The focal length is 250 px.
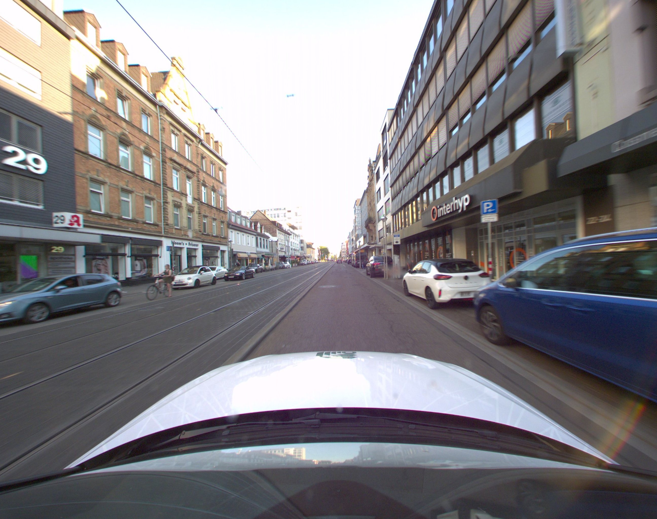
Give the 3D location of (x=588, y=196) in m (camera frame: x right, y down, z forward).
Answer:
(6.84, -1.63, 6.58)

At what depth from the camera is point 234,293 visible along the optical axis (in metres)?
11.6

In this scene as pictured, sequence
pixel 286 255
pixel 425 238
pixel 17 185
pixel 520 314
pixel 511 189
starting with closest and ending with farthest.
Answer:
1. pixel 520 314
2. pixel 511 189
3. pixel 17 185
4. pixel 425 238
5. pixel 286 255

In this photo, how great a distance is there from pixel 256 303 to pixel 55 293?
637cm

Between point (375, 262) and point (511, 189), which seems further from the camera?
point (375, 262)

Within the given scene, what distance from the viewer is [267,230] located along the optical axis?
6680cm

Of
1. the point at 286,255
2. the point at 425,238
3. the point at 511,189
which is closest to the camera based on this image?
the point at 511,189

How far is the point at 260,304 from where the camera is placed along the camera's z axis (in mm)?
8394

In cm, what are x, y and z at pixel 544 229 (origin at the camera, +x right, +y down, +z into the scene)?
(847, -111, 984)

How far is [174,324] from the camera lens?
238 inches

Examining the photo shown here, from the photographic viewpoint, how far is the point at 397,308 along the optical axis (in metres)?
7.43

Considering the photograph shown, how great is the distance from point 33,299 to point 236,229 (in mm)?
33603

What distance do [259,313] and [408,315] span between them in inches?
162

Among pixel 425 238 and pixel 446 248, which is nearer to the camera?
pixel 446 248

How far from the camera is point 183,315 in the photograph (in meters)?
7.08

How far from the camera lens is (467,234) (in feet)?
47.2

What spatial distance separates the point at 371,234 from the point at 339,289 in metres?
38.4

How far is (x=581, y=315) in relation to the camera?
8.52 ft

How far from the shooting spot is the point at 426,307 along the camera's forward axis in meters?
7.46

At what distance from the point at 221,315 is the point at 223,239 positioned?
102ft

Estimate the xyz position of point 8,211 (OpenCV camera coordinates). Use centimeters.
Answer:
(-1608, -226, 1217)

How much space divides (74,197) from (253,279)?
1225cm

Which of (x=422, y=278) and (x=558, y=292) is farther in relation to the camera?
(x=422, y=278)
